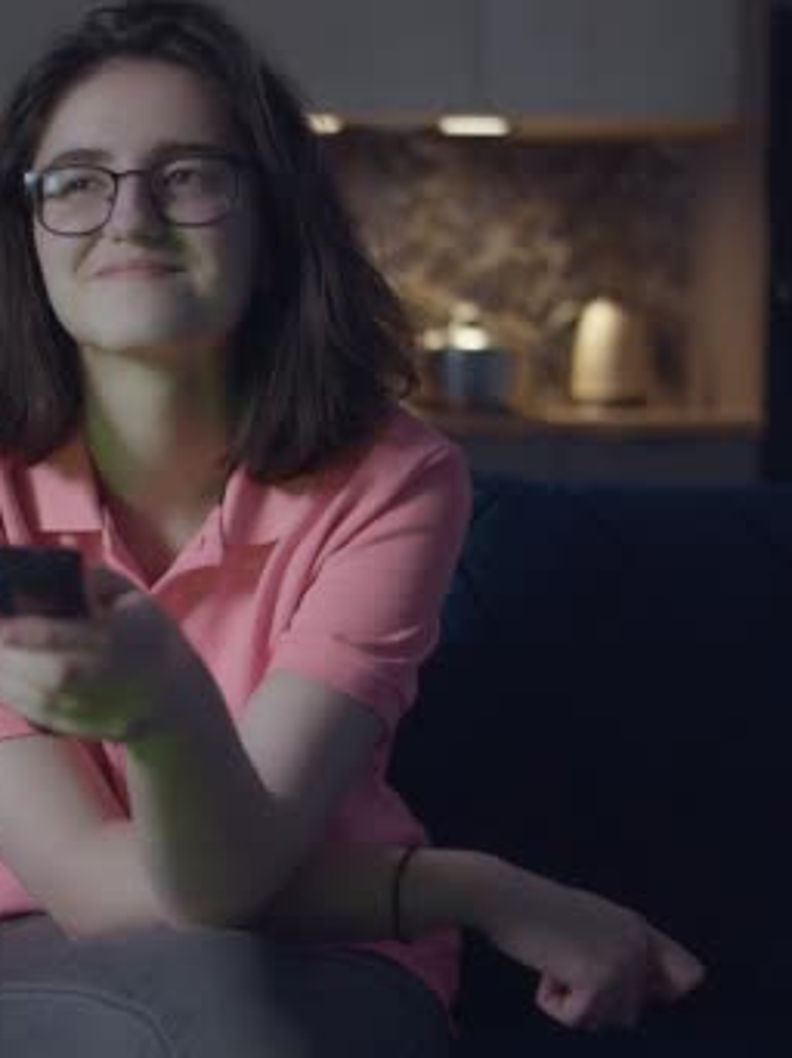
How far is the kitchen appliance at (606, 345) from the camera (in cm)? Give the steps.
Edge pixels: (606, 296), (606, 407)
True span: about 25.0 cm
Apparent span = 407 - 296 = 111 px
Focal length: about 1910 px
Depth = focal length * true span / apparent span = 1910 * 25.0 / 111 = 430.2 cm
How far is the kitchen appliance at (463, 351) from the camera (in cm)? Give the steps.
Edge pixels: (469, 301), (469, 413)
True span: about 24.7 cm
Apparent span = 413 - 301 = 112 px
Depth = focal length * true span / apparent span = 1910 * 24.7 / 112 = 421.2 cm
